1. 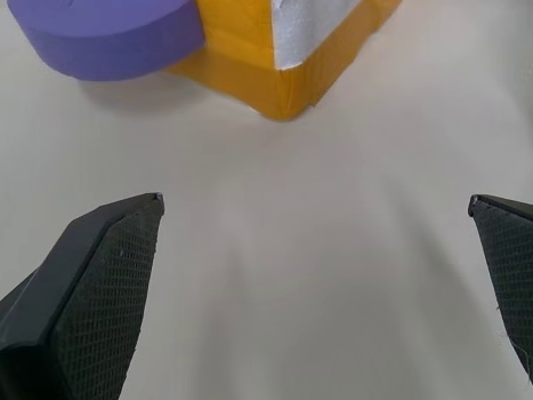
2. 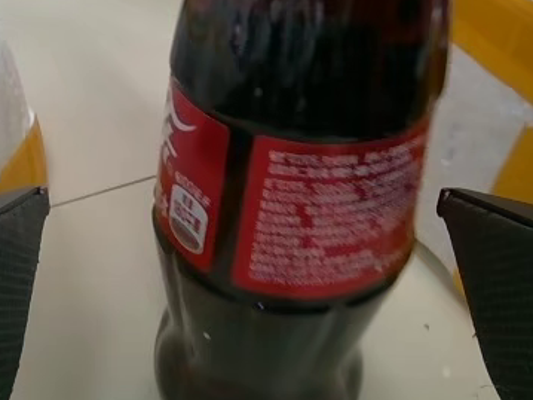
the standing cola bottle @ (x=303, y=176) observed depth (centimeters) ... 9.4
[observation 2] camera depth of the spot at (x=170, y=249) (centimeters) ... 11.6
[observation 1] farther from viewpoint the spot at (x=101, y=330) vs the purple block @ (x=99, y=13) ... purple block @ (x=99, y=13)
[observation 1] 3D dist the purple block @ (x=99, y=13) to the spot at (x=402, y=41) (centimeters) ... 15.8
